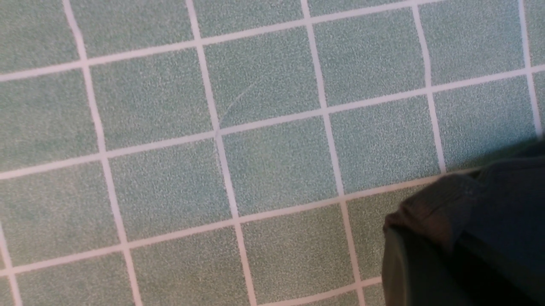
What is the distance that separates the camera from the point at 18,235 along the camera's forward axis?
15.5 centimetres

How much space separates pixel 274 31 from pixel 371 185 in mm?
76

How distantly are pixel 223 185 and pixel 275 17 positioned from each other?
0.072m

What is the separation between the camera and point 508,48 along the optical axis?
0.539ft

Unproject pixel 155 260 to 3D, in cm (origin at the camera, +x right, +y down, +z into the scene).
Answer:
(-4.9, 4.3, 15.9)

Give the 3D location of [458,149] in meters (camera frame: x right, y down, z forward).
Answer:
(0.079, -0.003, 0.165)

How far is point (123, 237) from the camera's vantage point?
0.158 metres

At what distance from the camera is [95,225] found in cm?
15.7

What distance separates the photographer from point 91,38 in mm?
152

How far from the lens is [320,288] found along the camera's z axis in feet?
0.539

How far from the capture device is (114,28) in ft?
0.501

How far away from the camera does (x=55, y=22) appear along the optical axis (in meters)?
0.151

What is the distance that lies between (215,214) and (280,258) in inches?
1.30

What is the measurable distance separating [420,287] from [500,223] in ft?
0.296

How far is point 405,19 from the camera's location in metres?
0.160

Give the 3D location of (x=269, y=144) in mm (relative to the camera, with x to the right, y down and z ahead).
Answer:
(-2, -6, 159)

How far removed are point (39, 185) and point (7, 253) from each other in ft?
0.101

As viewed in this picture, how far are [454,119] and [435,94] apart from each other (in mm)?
13
